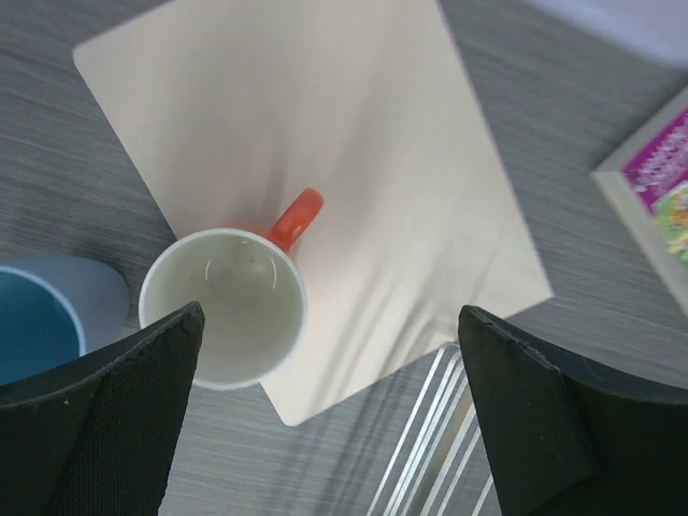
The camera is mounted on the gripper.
For someone facing the lens head-on, which arm, right or left, would have to reach across their body to touch the light-blue cup at x=38, y=323? -> left
To shift a digital zoom from framing the orange-red mug at x=226, y=306 to framing the light-blue cup at x=38, y=323, which horizontal direction must the view pan in the image, right or left? -> left
Of two statements, 'the orange-red mug at x=226, y=306 is left of the centre' and 'the orange-red mug at x=226, y=306 is right of the centre', which is false, the second or the first? -> the second
